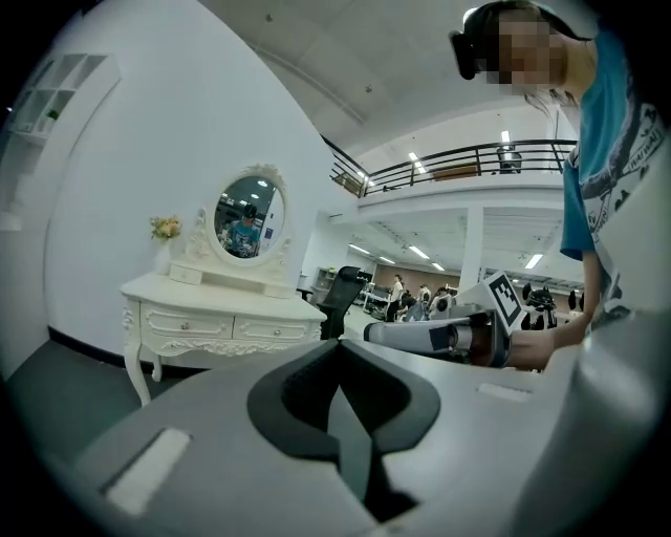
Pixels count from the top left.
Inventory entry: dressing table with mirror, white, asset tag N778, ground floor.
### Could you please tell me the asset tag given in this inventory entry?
N778

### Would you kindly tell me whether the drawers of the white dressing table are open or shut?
They are shut.

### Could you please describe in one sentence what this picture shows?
A wide-angle view from a gripper shows an ornate white dressing table with an oval mirror against a white wall, a person in a blue top and headset on the right, and a large open workspace with other people in the background.

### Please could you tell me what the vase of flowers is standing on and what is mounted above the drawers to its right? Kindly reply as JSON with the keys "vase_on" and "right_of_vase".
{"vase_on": "white dressing table", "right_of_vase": "oval mirror"}

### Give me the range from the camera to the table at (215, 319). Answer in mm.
546

